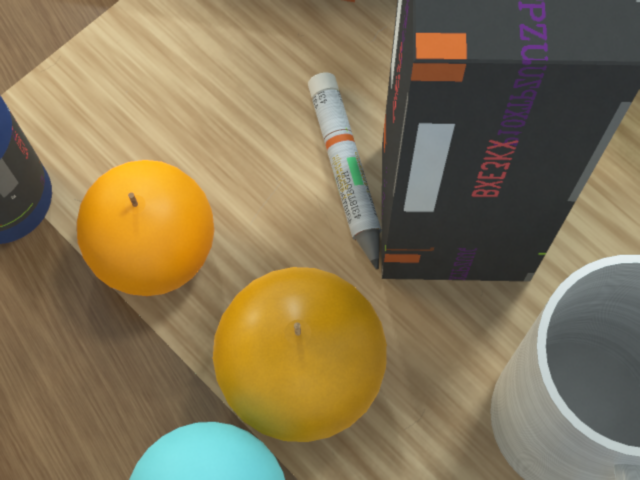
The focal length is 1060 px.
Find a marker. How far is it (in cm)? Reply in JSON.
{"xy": [346, 164], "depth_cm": 50.7}
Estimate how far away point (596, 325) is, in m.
0.46
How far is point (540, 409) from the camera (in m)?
0.39
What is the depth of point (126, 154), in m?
0.53
